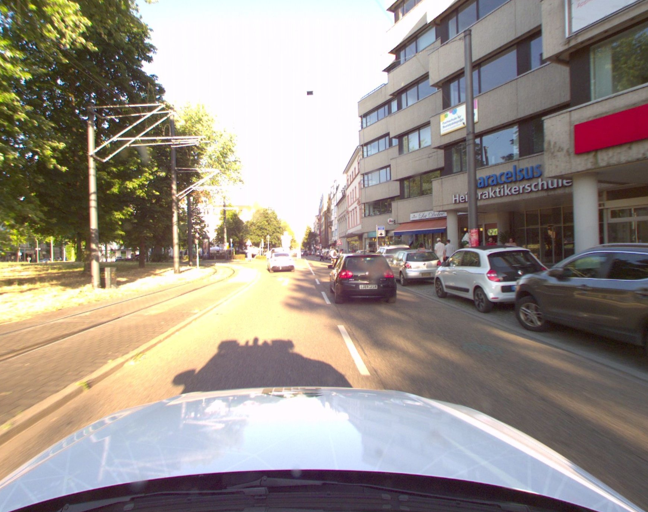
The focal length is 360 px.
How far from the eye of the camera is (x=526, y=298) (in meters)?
7.30

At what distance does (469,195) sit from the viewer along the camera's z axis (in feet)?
59.1

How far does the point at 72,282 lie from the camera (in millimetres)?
15392

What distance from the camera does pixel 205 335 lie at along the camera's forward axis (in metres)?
6.50

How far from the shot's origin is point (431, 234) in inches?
1255

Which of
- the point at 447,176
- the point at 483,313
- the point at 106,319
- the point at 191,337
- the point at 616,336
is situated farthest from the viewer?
the point at 447,176

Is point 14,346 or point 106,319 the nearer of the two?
point 14,346

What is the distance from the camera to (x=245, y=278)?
19493 mm

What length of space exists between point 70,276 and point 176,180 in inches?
414

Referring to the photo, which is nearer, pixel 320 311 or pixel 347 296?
pixel 320 311

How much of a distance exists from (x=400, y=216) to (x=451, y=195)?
10.8m

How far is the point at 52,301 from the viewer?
32.8ft

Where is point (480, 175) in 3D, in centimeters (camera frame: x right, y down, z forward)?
(830, -431, 2056)

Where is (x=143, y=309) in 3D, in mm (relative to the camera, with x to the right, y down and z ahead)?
(-4911, 1435, 9370)

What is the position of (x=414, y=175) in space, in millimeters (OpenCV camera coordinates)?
(7570, -6847, 32294)

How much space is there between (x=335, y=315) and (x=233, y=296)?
524 centimetres

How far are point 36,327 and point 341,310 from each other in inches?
269

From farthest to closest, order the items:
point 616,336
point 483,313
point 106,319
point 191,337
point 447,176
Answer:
point 447,176
point 483,313
point 106,319
point 191,337
point 616,336

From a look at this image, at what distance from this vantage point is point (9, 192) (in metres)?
11.2

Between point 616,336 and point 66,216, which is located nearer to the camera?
point 616,336

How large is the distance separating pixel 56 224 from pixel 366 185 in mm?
39321

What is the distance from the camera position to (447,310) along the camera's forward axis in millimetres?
9389

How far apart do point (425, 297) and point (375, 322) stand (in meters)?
4.66
